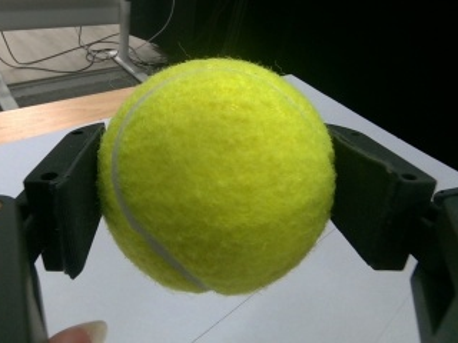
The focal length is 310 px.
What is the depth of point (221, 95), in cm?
8.0
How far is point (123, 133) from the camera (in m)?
0.086
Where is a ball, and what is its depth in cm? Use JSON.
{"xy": [218, 175], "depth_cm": 7.6}
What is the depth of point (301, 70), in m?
1.403
